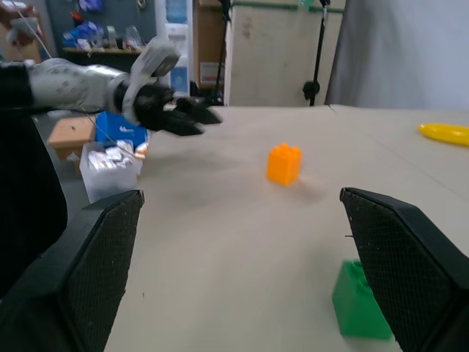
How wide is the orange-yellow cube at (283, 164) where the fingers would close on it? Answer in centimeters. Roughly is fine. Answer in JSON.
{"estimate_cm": 4}
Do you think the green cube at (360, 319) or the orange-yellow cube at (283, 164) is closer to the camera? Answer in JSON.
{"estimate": "green cube"}
